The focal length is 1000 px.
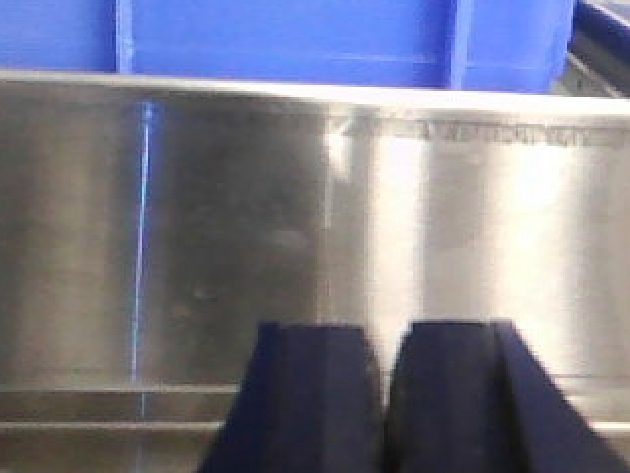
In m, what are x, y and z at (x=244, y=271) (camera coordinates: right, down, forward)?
(-0.015, 0.007, 0.220)

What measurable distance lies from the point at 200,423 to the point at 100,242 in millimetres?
51

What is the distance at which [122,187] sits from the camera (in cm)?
21.4

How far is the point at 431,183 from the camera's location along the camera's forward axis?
217 mm

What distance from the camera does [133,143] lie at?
0.693ft

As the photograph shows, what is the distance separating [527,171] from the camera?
216 mm

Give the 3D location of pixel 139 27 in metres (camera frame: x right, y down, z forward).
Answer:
(-0.040, -0.047, 0.227)

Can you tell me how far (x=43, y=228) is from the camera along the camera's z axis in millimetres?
215

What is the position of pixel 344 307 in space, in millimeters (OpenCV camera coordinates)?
(6, 15, 223)

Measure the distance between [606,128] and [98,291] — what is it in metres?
0.114

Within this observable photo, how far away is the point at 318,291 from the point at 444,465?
0.428 feet

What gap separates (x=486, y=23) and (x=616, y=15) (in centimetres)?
13.7

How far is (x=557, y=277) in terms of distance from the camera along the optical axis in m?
0.224

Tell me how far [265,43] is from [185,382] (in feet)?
0.258

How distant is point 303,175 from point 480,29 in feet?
0.188

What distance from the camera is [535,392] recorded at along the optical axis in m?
0.098

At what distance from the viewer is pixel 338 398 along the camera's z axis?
3.86 inches

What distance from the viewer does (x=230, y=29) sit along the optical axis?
230 millimetres
